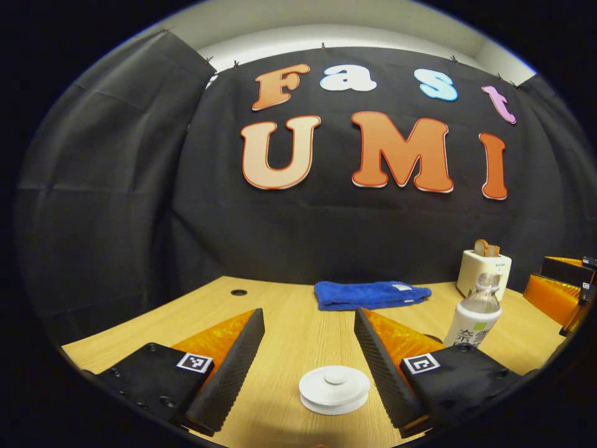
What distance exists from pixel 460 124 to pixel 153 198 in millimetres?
1223

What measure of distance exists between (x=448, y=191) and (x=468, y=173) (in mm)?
125

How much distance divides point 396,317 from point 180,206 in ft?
3.136

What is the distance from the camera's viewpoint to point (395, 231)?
60.8cm

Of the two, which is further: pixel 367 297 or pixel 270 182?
pixel 270 182

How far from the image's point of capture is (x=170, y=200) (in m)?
0.740

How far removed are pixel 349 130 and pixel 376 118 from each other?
0.117 metres

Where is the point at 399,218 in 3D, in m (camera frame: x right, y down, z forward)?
(0.335, -0.023, 0.600)

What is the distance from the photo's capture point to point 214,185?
0.776 meters

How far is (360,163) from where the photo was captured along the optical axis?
62.5 cm

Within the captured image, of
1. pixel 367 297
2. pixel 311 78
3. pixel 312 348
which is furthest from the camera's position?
pixel 311 78

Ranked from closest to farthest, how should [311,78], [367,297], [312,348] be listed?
[312,348], [367,297], [311,78]

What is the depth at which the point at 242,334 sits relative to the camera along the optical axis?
0.337 ft

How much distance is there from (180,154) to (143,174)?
0.262m

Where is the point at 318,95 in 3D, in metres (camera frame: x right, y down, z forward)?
(0.075, -0.601, 0.656)

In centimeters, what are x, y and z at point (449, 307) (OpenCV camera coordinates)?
(43.1, 27.3, 39.8)

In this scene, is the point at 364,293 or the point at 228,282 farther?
the point at 228,282

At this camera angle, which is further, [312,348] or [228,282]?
[228,282]

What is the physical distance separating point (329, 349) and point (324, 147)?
2.246 ft

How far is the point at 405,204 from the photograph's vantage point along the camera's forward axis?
59.0 centimetres

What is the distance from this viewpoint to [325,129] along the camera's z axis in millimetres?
653

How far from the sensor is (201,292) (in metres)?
0.585

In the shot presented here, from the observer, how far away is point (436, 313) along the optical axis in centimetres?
38.5
